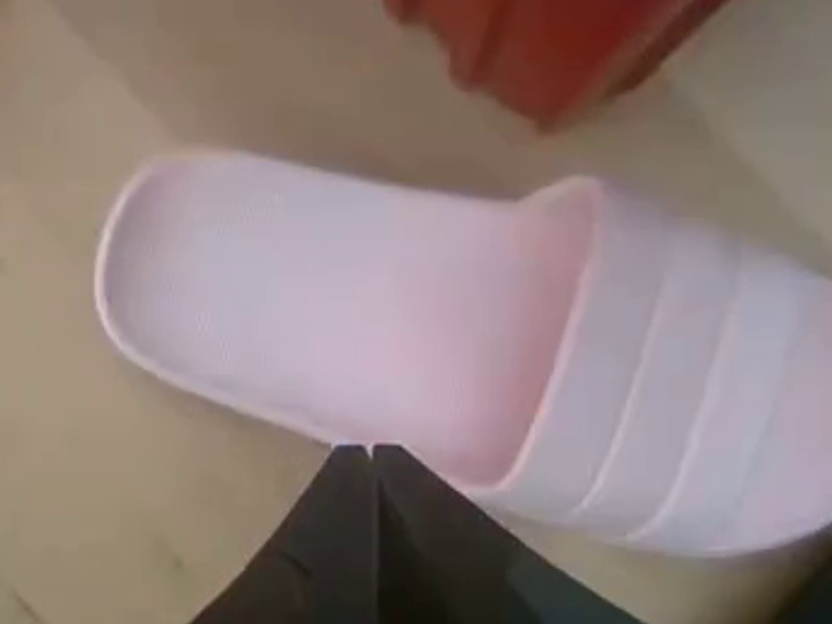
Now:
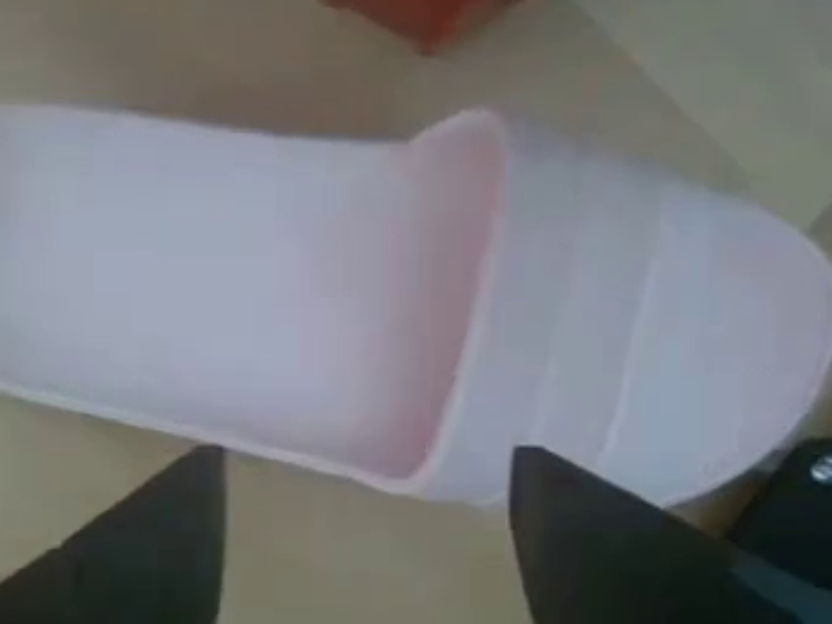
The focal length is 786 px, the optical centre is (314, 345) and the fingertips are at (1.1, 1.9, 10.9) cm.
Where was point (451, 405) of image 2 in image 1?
[533, 429]
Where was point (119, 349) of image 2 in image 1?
[264, 355]
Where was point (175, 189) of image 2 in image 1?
[321, 227]
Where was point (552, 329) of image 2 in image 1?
[632, 374]
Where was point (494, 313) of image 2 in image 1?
[581, 353]
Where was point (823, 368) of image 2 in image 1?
out of view
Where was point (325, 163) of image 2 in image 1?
[447, 216]
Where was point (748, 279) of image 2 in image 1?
[826, 347]
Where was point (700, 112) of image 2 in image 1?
[797, 199]
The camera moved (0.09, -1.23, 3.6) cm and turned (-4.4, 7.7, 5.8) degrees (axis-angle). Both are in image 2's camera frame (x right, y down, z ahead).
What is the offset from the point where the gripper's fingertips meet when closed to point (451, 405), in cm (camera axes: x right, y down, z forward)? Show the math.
Match in image 1: (533, 429)
Lens distortion: small
With the camera's turn undone = (533, 429) rotated by (4.4, -7.7, -5.8) degrees = (426, 350)
Disparity in y = 350 - 405 = -55 px
Pixels from centre = 350 - 345 = 5 px
Depth = (focal length * move down - pixels from centre * move ahead) / disparity = (786 * (-1.23) - 5 * 3.6) / (-55) = (-966.78 - 18) / (-55) = -984.78 / (-55) = 17.9 cm
Right of the camera = (x - centre x) * depth / focal length = (451 - 314) * 17.9 / 786 = 3.1 cm
Down from the camera = (y - centre y) * depth / focal length = (405 - 345) * 17.9 / 786 = 1.4 cm
From the fingertips = (right, down, depth) - fingertips = (3.1, 1.4, 17.9) - (1.1, 1.9, 10.9) = (2.0, -0.5, 7.0) cm
Between the fingers? no
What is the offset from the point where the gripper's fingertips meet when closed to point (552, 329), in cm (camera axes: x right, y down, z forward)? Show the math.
Match in image 1: (632, 374)
Lens distortion: small
With the camera's turn undone = (632, 374) rotated by (4.4, -7.7, -5.8) degrees = (514, 288)
Disparity in y = 288 - 329 = -41 px
Pixels from centre = 288 - 345 = -57 px
Depth = (focal length * move down - pixels from centre * move ahead) / disparity = (786 * (-1.23) - (-57) * 3.6) / (-41) = (-966.78 - (-205.2)) / (-41) = -761.58 / (-41) = 18.6 cm
Right of the camera = (x - centre x) * depth / focal length = (552 - 314) * 18.6 / 786 = 5.6 cm
Down from the camera = (y - centre y) * depth / focal length = (329 - 345) * 18.6 / 786 = -0.4 cm
From the fingertips = (right, down, depth) - fingertips = (5.6, -0.4, 18.6) - (1.1, 1.9, 10.9) = (4.5, -2.3, 7.7) cm
Between the fingers? no
